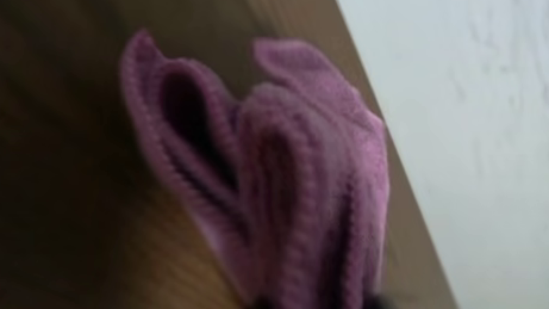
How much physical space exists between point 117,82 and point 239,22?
65 millimetres

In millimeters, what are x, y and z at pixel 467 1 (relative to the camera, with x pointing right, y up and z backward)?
(118, 94, -230)

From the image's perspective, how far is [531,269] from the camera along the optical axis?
43.9 centimetres

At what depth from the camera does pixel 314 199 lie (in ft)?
0.267

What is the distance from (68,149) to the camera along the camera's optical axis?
130 mm

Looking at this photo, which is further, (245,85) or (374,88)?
(374,88)

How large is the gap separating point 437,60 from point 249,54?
6.16 inches

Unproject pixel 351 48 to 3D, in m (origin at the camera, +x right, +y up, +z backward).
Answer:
(0.051, 0.069, -0.253)

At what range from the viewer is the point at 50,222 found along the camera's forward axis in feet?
0.416

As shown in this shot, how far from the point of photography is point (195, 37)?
0.162m

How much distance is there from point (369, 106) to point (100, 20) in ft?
0.647

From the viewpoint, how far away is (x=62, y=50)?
12.7 cm

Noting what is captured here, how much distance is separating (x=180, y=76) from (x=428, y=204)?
350 mm

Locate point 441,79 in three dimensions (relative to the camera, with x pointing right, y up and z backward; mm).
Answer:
(126, 57, -283)

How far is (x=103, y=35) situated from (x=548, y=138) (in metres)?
0.310

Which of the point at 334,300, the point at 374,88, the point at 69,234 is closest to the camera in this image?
the point at 334,300

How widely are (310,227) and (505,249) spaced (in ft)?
1.483

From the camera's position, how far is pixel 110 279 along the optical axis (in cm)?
14.2

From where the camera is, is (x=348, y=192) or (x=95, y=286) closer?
(x=348, y=192)

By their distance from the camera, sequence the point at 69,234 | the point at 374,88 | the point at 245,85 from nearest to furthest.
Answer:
the point at 69,234, the point at 245,85, the point at 374,88

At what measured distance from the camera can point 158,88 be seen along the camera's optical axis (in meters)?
0.143

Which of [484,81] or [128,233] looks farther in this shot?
[484,81]

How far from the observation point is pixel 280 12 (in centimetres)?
19.9
